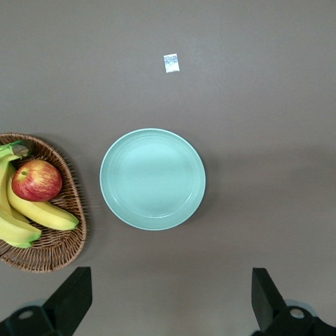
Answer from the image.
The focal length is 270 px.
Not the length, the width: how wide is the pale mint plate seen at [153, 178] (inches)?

8

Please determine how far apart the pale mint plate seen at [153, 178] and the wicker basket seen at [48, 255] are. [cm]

27

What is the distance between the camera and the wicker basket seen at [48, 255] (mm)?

553

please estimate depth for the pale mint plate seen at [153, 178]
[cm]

53

